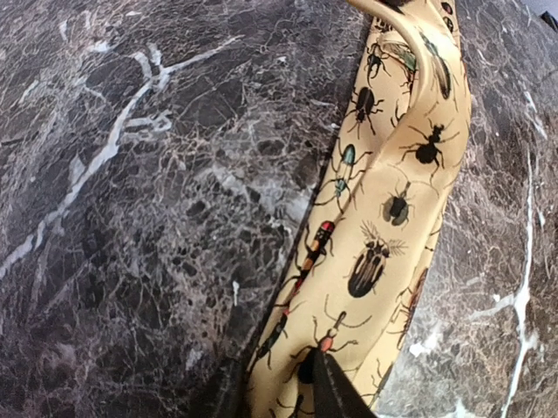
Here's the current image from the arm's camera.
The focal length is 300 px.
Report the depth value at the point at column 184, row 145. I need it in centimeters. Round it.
Roughly 12 cm
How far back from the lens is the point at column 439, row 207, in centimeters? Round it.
Roughly 11 cm
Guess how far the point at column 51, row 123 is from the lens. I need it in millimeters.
Roughly 113 mm
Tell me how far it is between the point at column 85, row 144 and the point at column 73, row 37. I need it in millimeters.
Roughly 81 mm
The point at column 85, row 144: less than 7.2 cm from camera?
No
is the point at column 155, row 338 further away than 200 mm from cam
No
